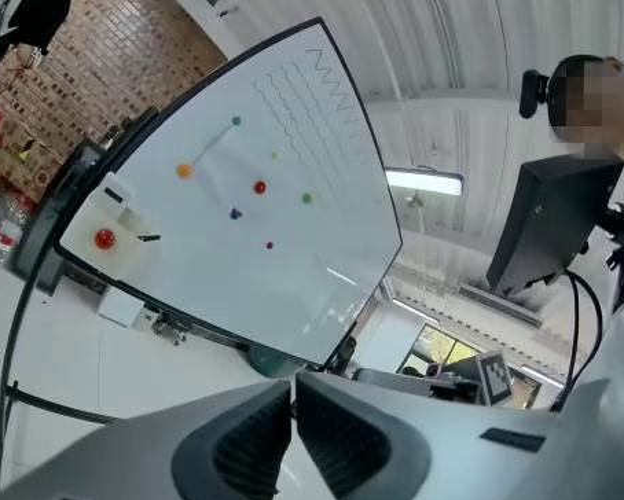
### Depth check: is the surface at <389, 316> in front of the surface at <435, 230> from the camera's point of view? Reply YES or NO.
NO

### Is the surface at <263, 361> out past 2m from the camera? Reply YES or NO.
YES

### how far apart the surface at <363, 254> and the surface at <263, 361>
Use meters.
roughly 2.33m

